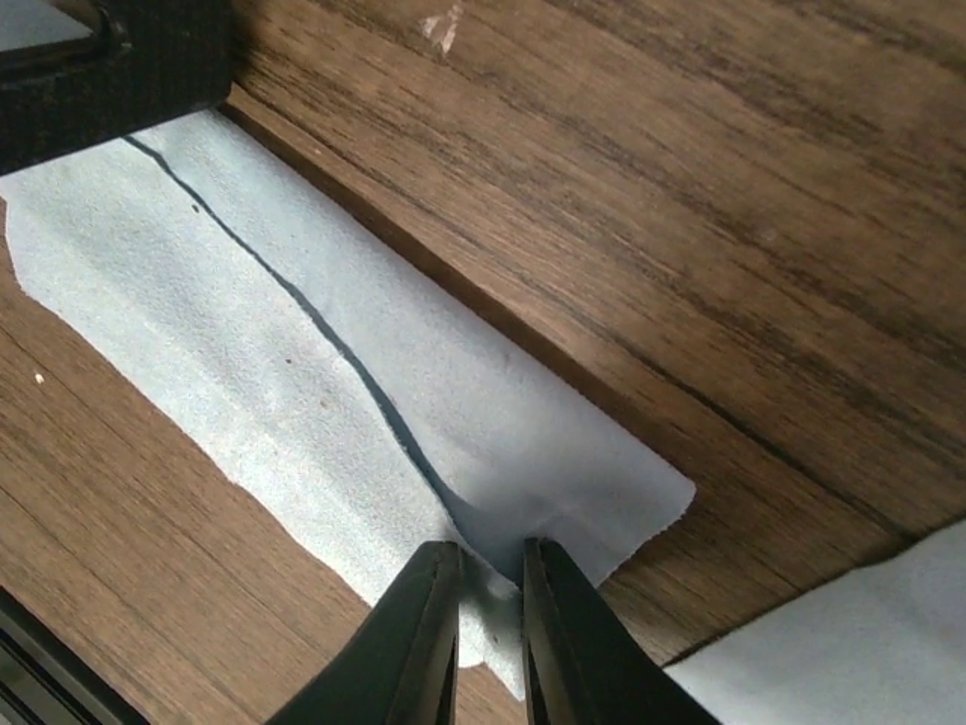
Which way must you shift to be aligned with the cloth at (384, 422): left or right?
Left, I think.

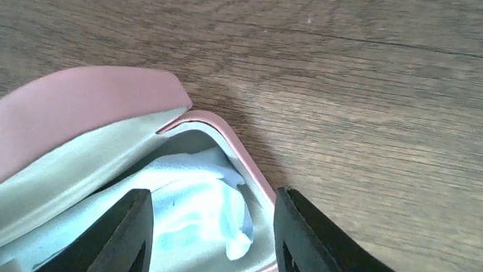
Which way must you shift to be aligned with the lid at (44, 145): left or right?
Left, I think.

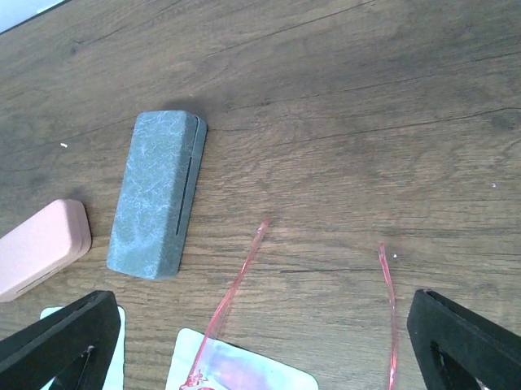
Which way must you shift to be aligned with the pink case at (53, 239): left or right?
Left, I think.

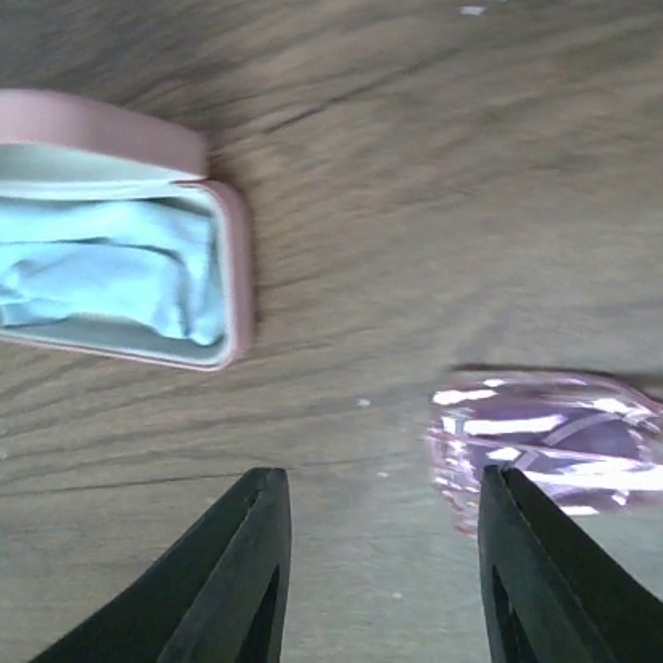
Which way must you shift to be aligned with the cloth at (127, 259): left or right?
Left, I think.

